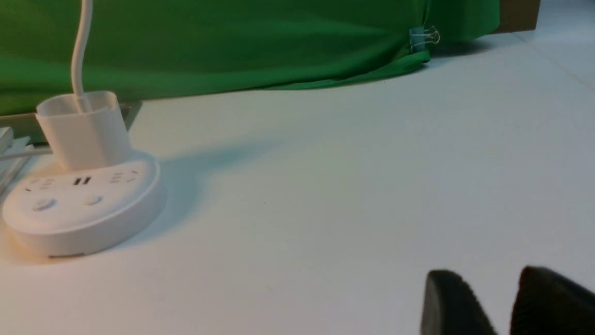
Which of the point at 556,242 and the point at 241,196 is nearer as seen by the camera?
the point at 556,242

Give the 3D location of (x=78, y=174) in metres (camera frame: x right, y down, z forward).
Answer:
(-0.199, 0.007, 0.437)

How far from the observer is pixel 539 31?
732 millimetres

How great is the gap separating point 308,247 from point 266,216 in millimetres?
57

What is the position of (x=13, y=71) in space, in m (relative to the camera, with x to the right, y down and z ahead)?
(-0.360, -0.122, 0.615)

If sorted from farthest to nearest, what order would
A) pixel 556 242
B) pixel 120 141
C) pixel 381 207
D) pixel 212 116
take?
pixel 212 116 > pixel 120 141 > pixel 381 207 > pixel 556 242

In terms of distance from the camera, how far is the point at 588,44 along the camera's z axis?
666mm

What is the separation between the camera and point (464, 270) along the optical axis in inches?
12.86

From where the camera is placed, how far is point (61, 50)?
622mm

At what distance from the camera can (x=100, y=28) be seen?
605 millimetres

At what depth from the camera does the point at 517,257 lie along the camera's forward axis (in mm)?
332

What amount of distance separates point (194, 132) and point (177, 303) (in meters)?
0.273

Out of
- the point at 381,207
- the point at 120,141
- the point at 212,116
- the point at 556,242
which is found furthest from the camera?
the point at 212,116

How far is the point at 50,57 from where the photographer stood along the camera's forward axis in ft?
2.049

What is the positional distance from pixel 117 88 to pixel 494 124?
1.564 ft

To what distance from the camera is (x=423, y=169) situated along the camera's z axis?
0.441 metres

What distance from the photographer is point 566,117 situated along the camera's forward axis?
0.495 m

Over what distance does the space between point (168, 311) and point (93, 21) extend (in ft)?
1.387

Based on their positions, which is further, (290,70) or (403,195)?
(290,70)

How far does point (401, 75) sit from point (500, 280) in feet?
1.272

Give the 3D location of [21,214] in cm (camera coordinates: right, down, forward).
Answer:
(-22.5, 3.9, 39.3)

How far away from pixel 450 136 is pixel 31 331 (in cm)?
40.5
